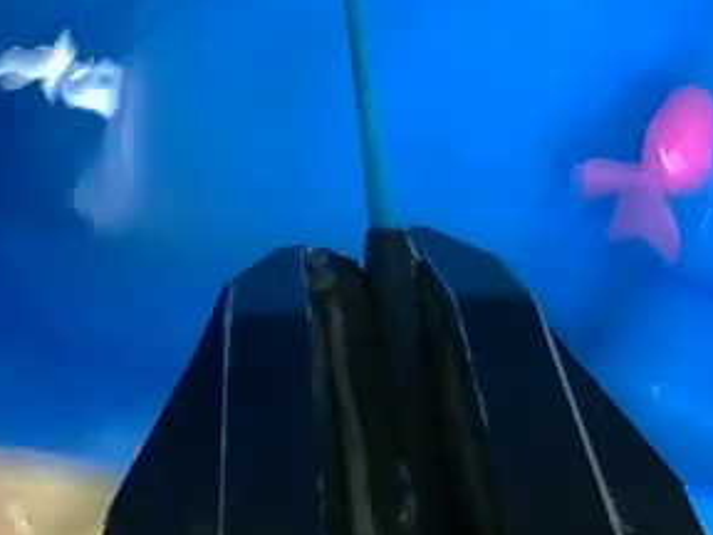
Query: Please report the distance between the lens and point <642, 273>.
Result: 8.0 in
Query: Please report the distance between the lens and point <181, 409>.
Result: 2.7 in
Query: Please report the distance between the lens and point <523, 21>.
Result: 7.1 in
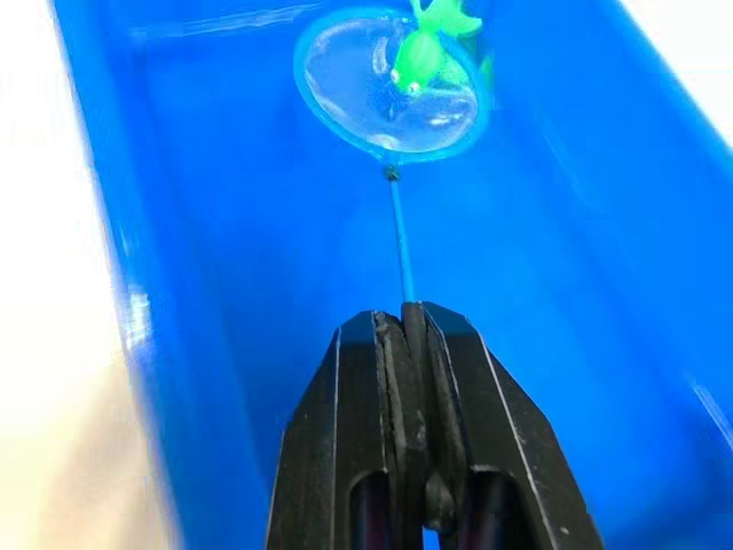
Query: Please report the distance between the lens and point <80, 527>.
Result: 5.3 in
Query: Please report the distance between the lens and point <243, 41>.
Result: 7.8 in
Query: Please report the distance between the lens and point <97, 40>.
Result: 5.0 in
